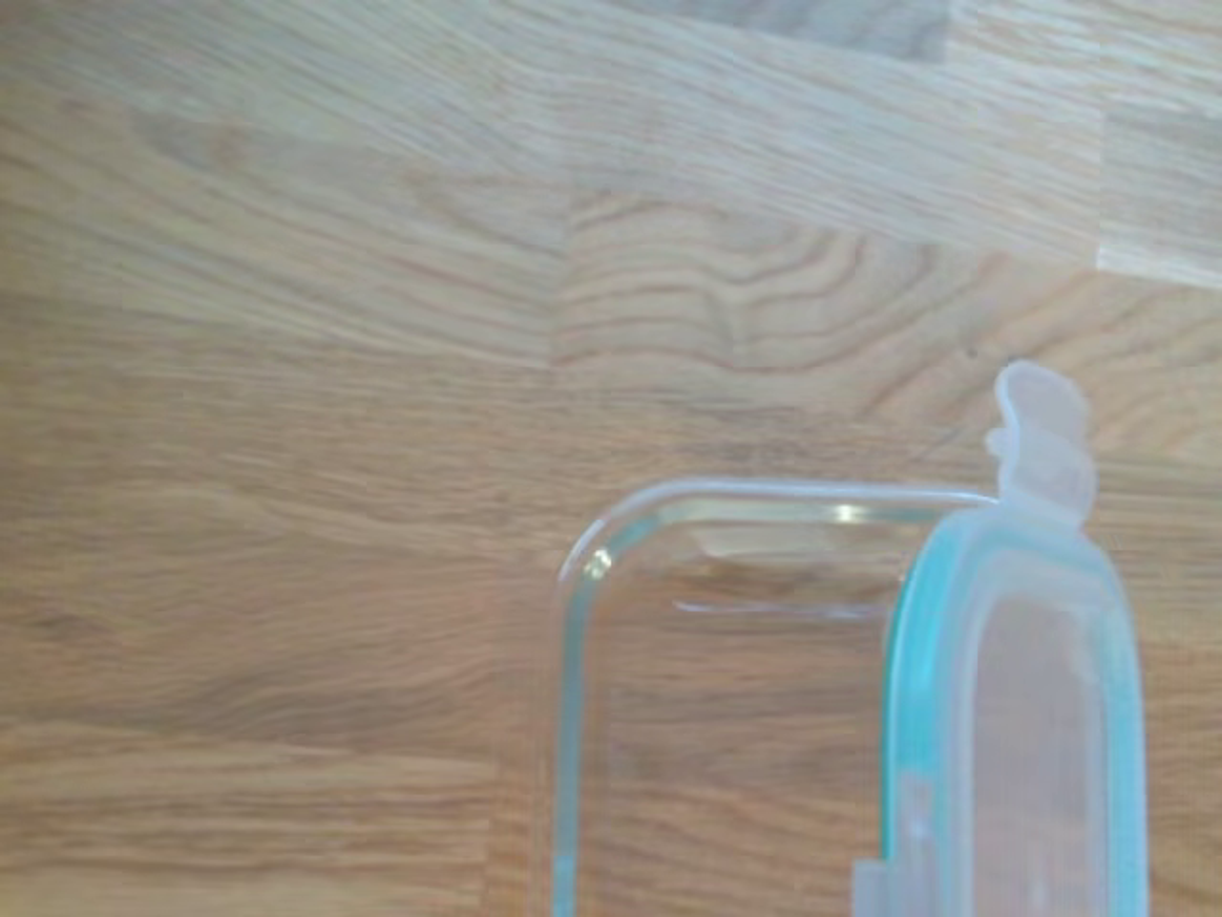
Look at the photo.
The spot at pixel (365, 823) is 0.0 centimeters above the table.
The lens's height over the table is 29.8 centimeters.
